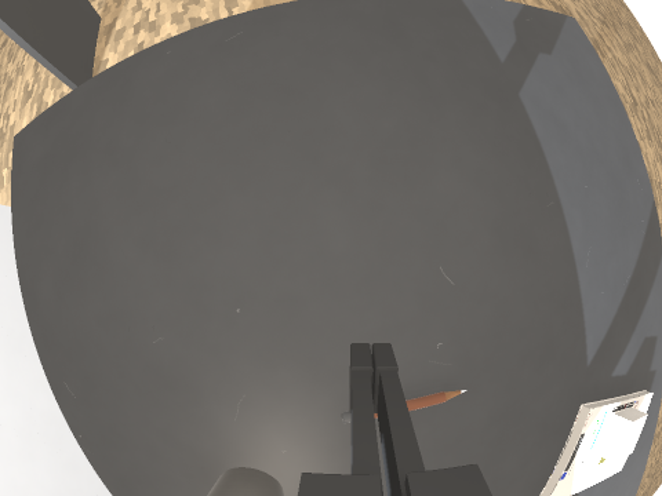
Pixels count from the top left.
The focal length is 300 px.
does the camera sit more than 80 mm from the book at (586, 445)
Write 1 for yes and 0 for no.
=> 1
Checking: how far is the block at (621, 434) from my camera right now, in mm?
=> Approximately 174 mm.
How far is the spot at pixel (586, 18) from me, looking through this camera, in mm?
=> The spot at pixel (586, 18) sits about 1193 mm away.
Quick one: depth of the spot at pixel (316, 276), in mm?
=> The spot at pixel (316, 276) sits about 198 mm away.
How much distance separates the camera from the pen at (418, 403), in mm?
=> 191 mm or so.
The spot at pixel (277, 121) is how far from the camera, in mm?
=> 200 mm or so.
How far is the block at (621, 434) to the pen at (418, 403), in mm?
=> roughly 295 mm
